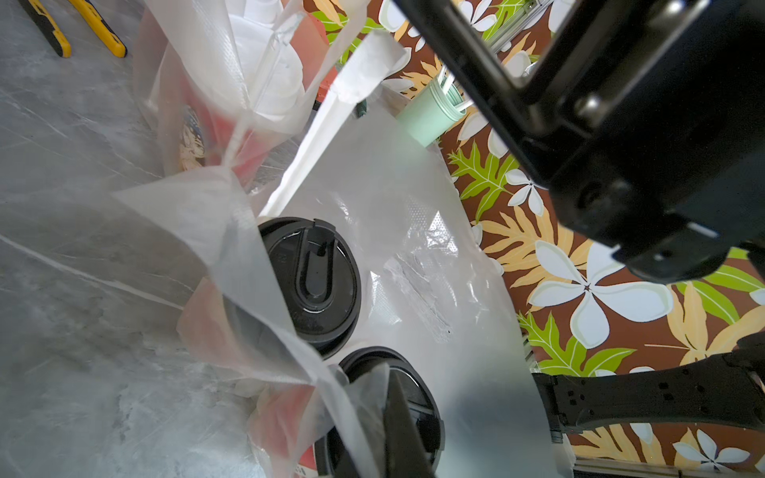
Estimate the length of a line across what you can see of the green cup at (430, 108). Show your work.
Real span ≈ 9.8 cm
Endpoints: (417, 95), (449, 127)
Apparent span = sqrt((449 - 417)^2 + (127 - 95)^2) = 45 px
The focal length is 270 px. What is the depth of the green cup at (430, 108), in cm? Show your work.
Distance from the camera = focal length * real span / apparent span = 270 * 9.8 / 45 = 58.8 cm
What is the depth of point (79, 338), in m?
0.211
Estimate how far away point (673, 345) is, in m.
0.543
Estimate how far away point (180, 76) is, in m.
0.195
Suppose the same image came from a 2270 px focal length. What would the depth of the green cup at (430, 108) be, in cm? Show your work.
Distance from the camera = focal length * real span / apparent span = 2270 * 9.8 / 45 = 494.4 cm
